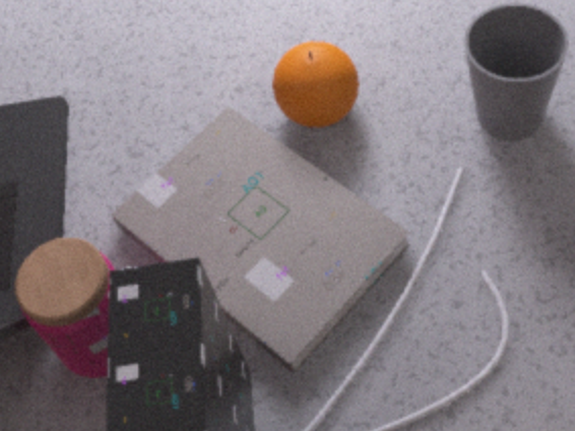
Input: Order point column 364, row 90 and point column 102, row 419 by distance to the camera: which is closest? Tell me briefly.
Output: Point column 102, row 419 is in front.
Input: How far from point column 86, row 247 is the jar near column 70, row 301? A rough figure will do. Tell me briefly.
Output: It comes to 45 millimeters.
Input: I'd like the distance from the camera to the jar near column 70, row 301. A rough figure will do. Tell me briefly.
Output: Its depth is about 721 millimeters.
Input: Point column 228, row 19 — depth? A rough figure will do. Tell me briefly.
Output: Approximately 995 millimeters.
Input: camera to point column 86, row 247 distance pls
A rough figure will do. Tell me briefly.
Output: Roughly 742 millimeters.
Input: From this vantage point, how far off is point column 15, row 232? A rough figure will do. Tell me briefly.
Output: About 882 millimeters.
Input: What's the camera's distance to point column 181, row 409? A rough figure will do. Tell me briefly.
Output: The depth is 575 millimeters.
